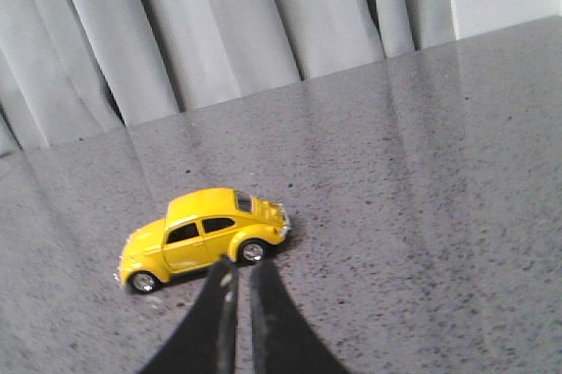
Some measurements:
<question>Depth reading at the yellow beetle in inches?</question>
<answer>11.5</answer>
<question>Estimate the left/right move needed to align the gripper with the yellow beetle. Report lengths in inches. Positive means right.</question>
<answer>-0.7</answer>
